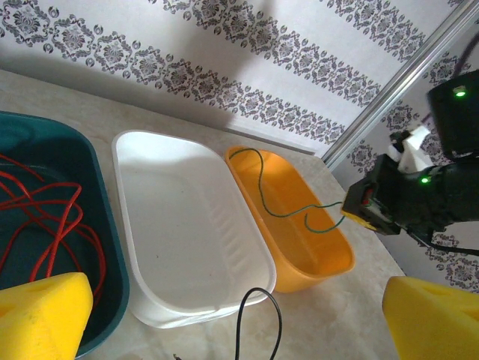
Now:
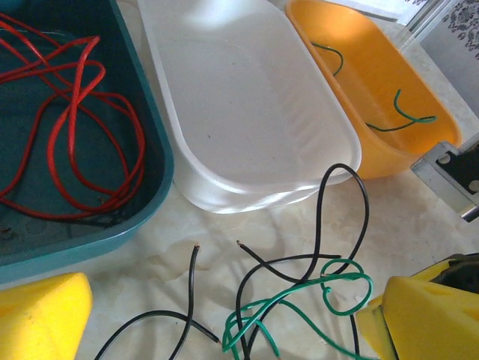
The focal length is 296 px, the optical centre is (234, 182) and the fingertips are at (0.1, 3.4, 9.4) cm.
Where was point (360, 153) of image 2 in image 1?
[275, 275]
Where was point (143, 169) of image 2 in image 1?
[101, 292]
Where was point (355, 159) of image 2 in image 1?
[271, 280]
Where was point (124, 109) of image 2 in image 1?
[90, 238]
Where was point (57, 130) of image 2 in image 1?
[41, 261]
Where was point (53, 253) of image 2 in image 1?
out of view
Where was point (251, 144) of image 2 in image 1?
[191, 262]
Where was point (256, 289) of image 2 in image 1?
out of view
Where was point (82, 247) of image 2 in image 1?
out of view
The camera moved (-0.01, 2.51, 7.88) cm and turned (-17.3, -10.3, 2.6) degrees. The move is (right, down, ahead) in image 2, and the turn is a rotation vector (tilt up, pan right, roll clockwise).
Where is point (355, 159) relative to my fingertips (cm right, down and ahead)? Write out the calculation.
In image 1: (271, 280)
Lens distortion: small
Corrected for the turn = (271, 280) rotated by (17.3, 10.3, -2.6) degrees = (326, 186)
Parallax in x = 326 - 355 = -29 px
Pixels from centre = 326 - 234 = 92 px
Depth = (focal length * move right - pixels from centre * move ahead) / parallax = (296 * (-0.01) - 92 * 7.88) / (-29) = (-2.96 - 724.96) / (-29) = -727.92 / (-29) = 25.1 cm
Right of the camera = (x - centre x) * depth / focal length = (355 - 234) * 25.1 / 296 = 10.3 cm
Down from the camera = (y - centre y) * depth / focal length = (159 - 182) * 25.1 / 296 = -2.0 cm
Offset = (right, down, depth) - fingertips = (10.3, -2.0, 25.1) - (0.1, 3.4, 9.4) = (10.2, -5.4, 15.7) cm
Would closing now pinch that exact spot? no
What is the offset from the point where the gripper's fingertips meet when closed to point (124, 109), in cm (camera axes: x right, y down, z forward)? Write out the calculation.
In image 1: (90, 238)
Lens distortion: small
Corrected for the turn = (90, 238) rotated by (17.3, 10.3, -2.6) degrees = (153, 152)
Parallax in y = 152 - 109 = 43 px
Pixels from centre = 152 - 182 = -30 px
Depth = (focal length * move down - pixels from centre * move ahead) / parallax = (296 * 2.51 - (-30) * 7.88) / 43 = (742.96 - (-236.4)) / 43 = 979.36 / 43 = 22.8 cm
Right of the camera = (x - centre x) * depth / focal length = (124 - 234) * 22.8 / 296 = -8.5 cm
Down from the camera = (y - centre y) * depth / focal length = (109 - 182) * 22.8 / 296 = -5.6 cm
Offset = (right, down, depth) - fingertips = (-8.5, -5.6, 22.8) - (0.1, 3.4, 9.4) = (-8.6, -9.0, 13.4) cm
Would closing now pinch that exact spot? no
